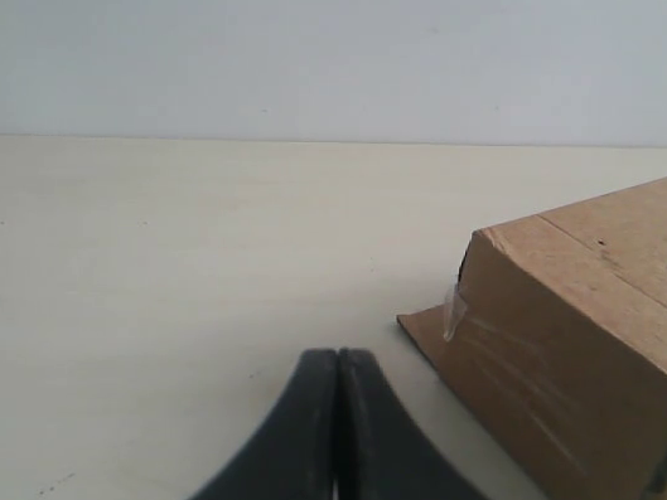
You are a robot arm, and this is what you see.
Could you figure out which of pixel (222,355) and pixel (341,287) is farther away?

pixel (341,287)

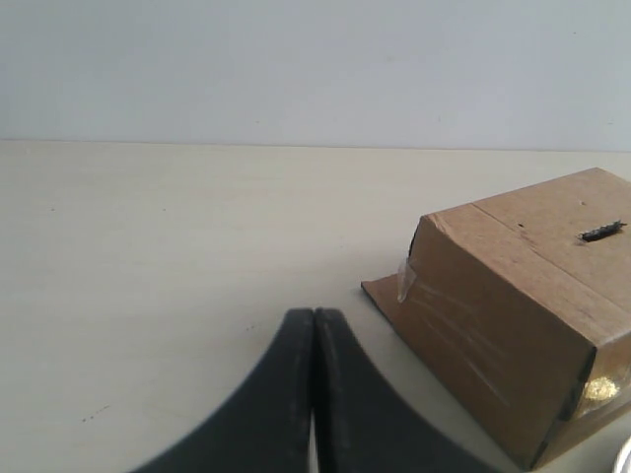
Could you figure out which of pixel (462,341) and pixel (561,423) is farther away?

pixel (462,341)

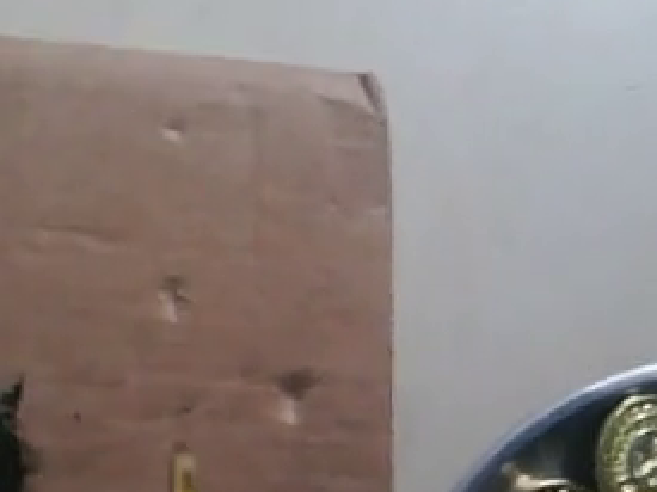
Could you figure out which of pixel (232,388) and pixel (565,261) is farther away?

pixel (565,261)

